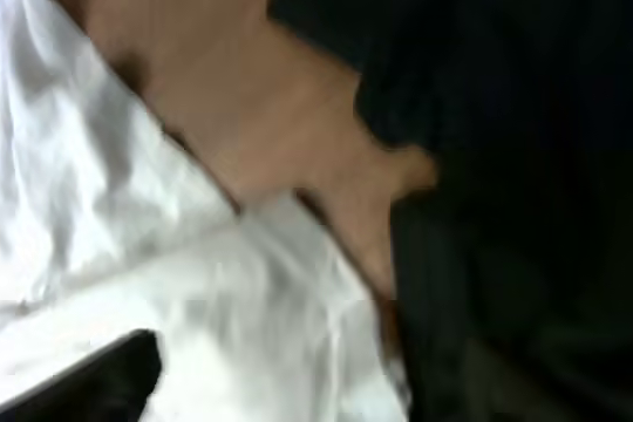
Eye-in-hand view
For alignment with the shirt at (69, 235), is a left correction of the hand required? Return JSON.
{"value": true}

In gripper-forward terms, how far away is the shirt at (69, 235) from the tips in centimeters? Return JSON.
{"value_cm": 15.1}

